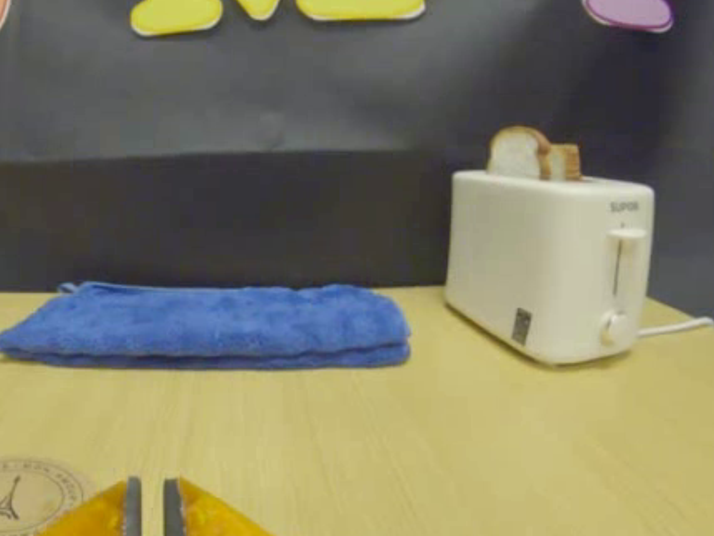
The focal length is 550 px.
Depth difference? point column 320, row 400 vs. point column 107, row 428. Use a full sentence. Depth-wise, point column 320, row 400 exceeds point column 107, row 428 by 76 millimeters.
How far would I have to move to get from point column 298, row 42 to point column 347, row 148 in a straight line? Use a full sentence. Taking depth into account, point column 298, row 42 and point column 347, row 148 are 157 millimeters apart.
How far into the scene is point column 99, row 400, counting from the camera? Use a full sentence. The distance between the lens and point column 99, row 400 is 337 millimeters.
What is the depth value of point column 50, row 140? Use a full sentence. Point column 50, row 140 appears at a camera distance of 568 millimeters.
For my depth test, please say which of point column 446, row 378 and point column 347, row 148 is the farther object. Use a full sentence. Between point column 446, row 378 and point column 347, row 148, the greater distance from the camera belongs to point column 347, row 148.
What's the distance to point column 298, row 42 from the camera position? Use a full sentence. The range from the camera to point column 298, row 42 is 587 millimeters.
